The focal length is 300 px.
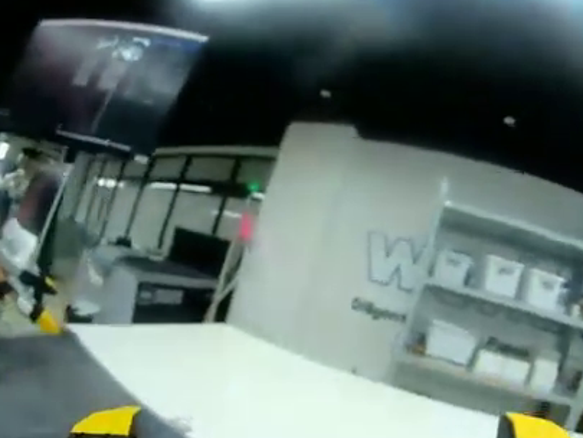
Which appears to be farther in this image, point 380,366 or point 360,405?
point 380,366

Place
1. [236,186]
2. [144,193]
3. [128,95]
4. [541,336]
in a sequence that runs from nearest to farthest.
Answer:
1. [128,95]
2. [541,336]
3. [236,186]
4. [144,193]

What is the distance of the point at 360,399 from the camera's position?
27.60 inches

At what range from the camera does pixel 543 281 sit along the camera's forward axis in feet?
4.892

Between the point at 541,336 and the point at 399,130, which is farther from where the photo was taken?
the point at 399,130

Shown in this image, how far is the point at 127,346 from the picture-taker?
61.6 centimetres

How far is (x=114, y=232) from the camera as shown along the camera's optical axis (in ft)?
15.998

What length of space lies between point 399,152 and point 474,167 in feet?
2.478

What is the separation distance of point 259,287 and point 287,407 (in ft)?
7.496

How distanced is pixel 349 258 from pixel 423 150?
4.295 feet

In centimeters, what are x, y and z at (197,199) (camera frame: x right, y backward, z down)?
(-135.5, -431.5, -31.5)

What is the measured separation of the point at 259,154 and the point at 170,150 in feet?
5.842

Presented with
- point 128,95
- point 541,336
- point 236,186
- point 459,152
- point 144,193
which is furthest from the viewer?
point 144,193

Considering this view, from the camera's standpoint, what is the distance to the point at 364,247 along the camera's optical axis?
8.883 feet

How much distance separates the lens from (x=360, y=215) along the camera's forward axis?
280.2 cm

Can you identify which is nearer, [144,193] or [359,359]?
[359,359]

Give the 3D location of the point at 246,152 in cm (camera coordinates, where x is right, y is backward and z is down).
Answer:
(-61.0, -410.6, -93.0)

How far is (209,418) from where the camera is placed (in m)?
0.425

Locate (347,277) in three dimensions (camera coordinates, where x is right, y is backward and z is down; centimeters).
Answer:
(50.7, -268.5, 52.1)

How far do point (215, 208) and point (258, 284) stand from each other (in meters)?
1.704

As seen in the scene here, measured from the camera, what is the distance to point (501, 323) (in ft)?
6.659

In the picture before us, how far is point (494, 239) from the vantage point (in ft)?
7.172

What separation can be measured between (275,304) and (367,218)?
1170 mm
